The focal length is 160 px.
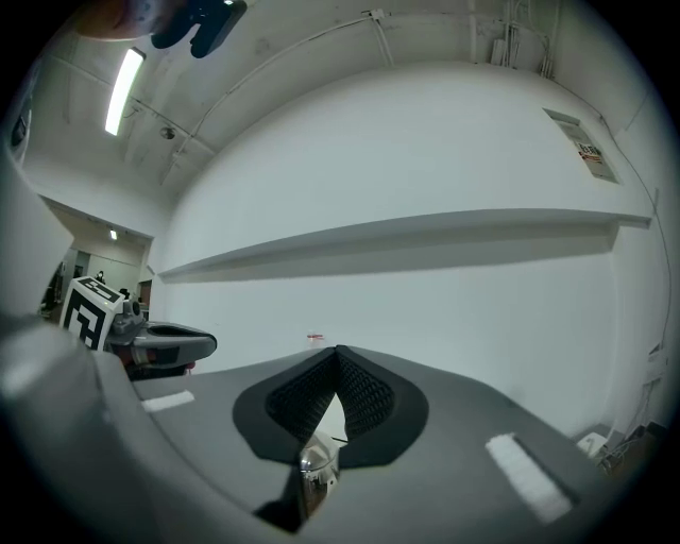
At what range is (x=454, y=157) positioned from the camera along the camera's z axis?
0.438m

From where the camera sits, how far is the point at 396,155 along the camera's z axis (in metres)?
0.529

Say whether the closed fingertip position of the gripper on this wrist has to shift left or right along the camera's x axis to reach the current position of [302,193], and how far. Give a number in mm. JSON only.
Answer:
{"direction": "left", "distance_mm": 165}

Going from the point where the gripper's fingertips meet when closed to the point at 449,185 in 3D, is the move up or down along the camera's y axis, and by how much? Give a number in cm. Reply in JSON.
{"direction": "up", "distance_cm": 32.8}

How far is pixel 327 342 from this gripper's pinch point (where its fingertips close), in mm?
623

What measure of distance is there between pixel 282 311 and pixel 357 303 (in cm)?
40.7

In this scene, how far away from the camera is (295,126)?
0.860 m

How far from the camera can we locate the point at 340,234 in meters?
0.625

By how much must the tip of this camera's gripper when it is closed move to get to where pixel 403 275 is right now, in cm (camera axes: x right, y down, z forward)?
(24.8, -2.8, 48.9)

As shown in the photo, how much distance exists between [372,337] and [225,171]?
1782 mm

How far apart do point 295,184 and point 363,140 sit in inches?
14.78

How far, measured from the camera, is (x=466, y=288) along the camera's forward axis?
49.2cm

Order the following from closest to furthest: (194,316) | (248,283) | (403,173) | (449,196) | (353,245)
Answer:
(449,196) < (403,173) < (353,245) < (248,283) < (194,316)

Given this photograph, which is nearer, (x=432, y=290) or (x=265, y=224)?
(x=432, y=290)

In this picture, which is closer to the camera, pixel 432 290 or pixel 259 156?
pixel 432 290

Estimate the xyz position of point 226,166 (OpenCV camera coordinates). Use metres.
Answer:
(-1.106, -1.004, 1.213)

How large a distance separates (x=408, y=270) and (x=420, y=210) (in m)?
0.230

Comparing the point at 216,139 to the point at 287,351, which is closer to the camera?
the point at 287,351

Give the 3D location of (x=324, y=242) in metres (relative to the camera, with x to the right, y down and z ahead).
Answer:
(-0.072, -0.121, 0.721)

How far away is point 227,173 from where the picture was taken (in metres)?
1.138

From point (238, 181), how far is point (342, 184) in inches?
36.11

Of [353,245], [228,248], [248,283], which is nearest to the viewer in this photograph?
[353,245]

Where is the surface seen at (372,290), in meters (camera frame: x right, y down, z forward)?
(0.128, 0.085, 0.633)

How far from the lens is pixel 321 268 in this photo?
74.5 cm

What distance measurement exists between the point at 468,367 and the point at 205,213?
202.4cm

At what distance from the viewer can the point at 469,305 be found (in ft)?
1.572

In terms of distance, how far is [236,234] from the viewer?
32.67 inches
